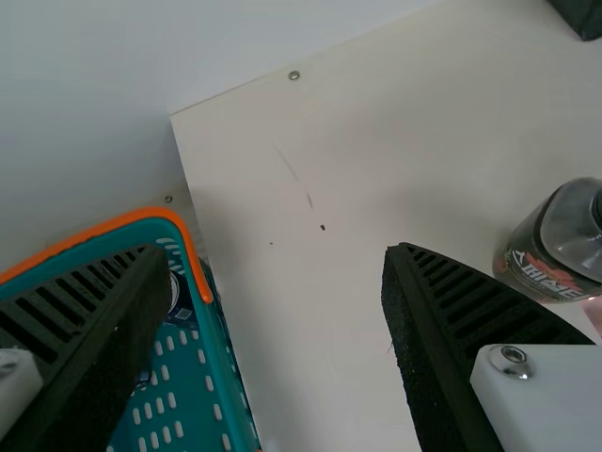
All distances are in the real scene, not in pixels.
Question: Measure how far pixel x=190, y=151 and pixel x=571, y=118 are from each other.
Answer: Roughly 0.429 metres in a straight line.

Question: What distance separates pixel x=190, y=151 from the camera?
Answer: The depth is 0.452 metres.

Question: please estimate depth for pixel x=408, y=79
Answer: Roughly 0.436 metres from the viewpoint.

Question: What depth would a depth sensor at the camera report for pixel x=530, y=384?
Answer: About 0.062 metres.

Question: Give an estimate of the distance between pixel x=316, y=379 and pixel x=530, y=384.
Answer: I get 0.304 metres.

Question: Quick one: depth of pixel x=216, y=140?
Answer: It's 0.451 metres away.

